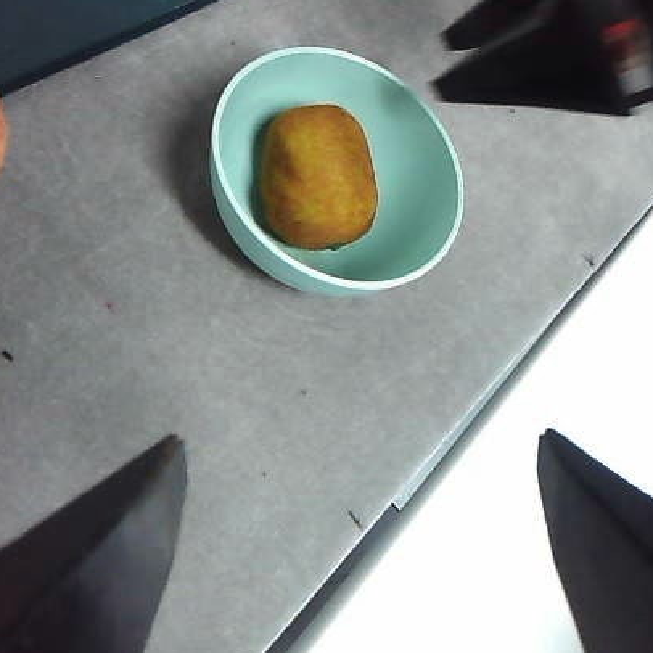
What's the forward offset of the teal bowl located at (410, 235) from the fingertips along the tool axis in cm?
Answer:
23.1
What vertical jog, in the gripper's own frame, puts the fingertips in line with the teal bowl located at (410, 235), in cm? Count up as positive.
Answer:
-3.3
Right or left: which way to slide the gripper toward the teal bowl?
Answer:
right
